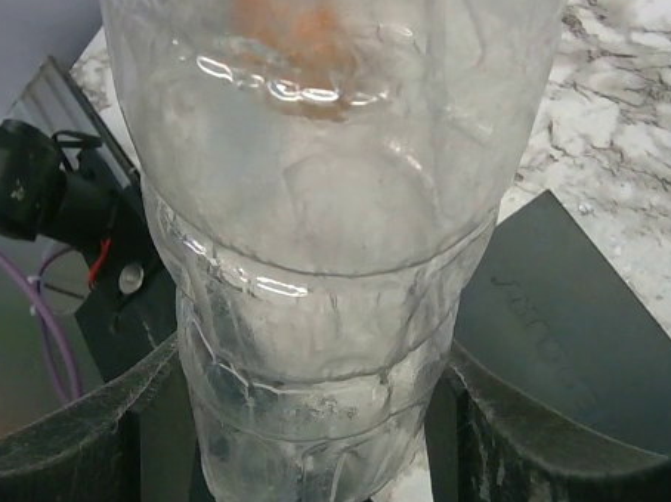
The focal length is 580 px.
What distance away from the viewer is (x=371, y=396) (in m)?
0.120

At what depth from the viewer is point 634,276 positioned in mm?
310

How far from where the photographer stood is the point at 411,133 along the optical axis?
3.87 inches

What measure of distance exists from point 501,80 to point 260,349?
65mm

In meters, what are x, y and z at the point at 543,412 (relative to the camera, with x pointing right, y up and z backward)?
(0.032, -0.025, -0.087)

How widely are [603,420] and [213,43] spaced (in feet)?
0.868

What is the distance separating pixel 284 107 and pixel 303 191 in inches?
0.55

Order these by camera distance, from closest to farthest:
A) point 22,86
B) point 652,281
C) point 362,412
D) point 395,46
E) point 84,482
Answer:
point 84,482 → point 395,46 → point 362,412 → point 652,281 → point 22,86

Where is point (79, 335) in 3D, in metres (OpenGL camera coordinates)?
(-0.239, -0.079, -0.538)

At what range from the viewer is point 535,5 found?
9.5cm

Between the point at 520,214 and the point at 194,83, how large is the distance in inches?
10.48

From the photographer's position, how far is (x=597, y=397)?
281mm

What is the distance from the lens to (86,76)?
2.197 ft

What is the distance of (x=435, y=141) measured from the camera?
0.328 feet

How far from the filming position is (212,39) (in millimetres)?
92

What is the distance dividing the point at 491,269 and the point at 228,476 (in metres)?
0.227

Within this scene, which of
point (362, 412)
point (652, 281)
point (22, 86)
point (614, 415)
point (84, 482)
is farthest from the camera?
point (22, 86)

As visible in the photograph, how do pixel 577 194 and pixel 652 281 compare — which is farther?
pixel 577 194

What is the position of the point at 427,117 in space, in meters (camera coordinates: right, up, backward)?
(0.016, 0.023, -0.099)

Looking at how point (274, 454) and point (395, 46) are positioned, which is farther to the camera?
point (274, 454)

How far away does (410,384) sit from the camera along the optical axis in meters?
0.125

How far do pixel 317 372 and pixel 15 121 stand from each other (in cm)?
44.9

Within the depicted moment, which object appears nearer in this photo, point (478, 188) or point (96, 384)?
point (478, 188)
